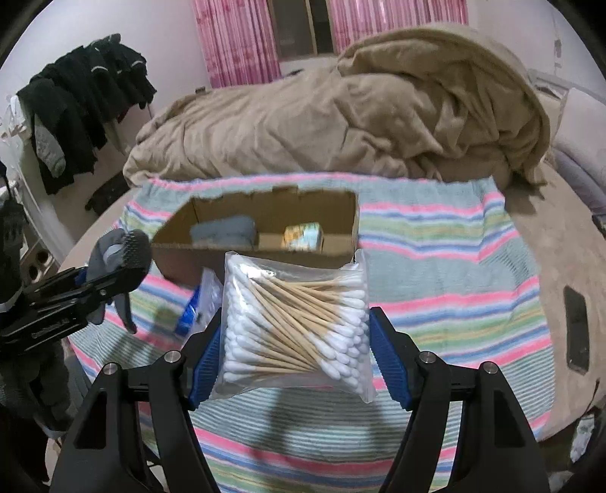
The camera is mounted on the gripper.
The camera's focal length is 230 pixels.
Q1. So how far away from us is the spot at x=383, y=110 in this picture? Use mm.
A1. Approximately 353 mm.

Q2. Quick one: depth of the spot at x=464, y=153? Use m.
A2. 0.360 m from the camera.

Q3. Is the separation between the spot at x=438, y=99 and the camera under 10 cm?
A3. no

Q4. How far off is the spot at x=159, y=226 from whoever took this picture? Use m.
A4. 0.429 m or so.

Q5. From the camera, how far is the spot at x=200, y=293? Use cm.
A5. That's 18.3 cm.

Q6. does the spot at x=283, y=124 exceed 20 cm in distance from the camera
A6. yes

